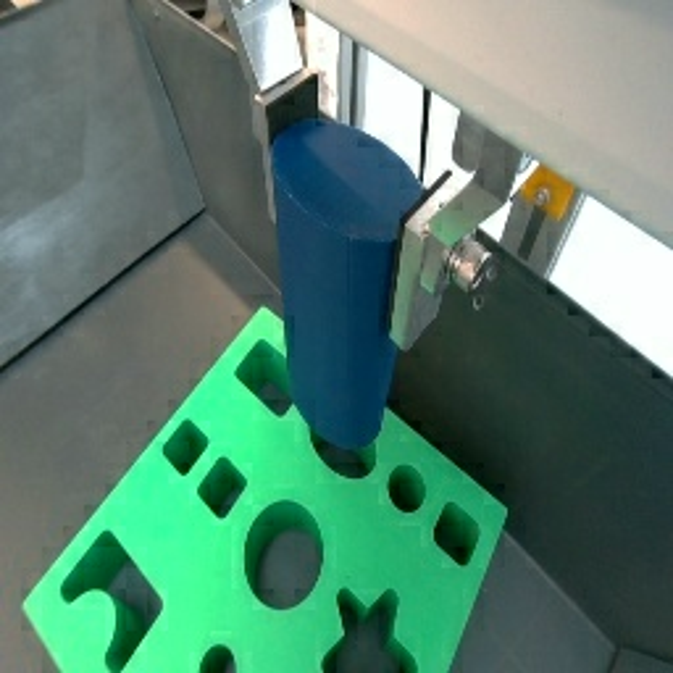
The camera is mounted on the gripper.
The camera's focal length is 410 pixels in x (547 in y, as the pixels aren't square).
Operator: distance from camera to the peg @ x=337, y=293?
Robot: I'd say 0.133 meters.
Operator: distance from camera to the surface at x=322, y=211?
Robot: I'd say 0.121 meters.
Operator: distance from camera to the surface at x=437, y=403?
Robot: I'd say 0.336 meters.
Operator: distance from camera to the surface at x=545, y=464?
Robot: I'd say 0.286 meters.
Operator: distance from camera to the surface at x=419, y=138?
Robot: I'd say 0.364 meters.
